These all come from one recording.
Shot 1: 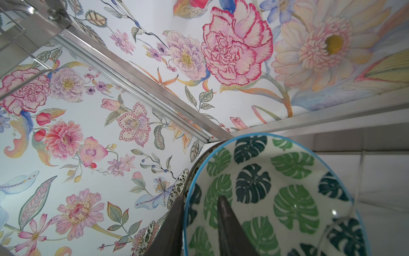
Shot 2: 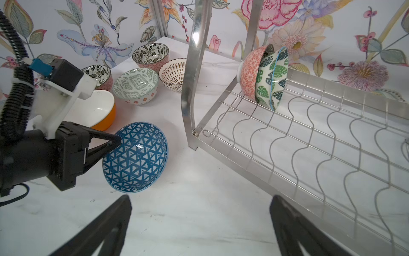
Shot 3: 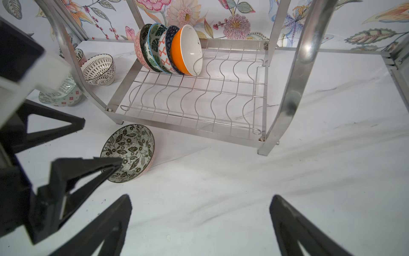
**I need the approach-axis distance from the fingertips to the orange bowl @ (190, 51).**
15.1 inches from the fingertips.

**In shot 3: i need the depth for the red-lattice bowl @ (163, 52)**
I'd say 13.7 inches.

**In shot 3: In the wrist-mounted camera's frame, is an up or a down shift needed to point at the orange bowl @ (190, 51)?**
Shift up, then it points at the orange bowl @ (190, 51).

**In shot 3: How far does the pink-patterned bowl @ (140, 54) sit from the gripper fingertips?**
The fingertips are 14.9 inches from the pink-patterned bowl @ (140, 54).

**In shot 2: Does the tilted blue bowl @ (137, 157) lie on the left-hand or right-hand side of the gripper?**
Pretty sure it's left.

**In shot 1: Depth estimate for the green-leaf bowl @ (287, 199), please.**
Roughly 5.2 inches from the viewpoint.

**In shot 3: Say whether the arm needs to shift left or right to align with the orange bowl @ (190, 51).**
Confirmed: left.

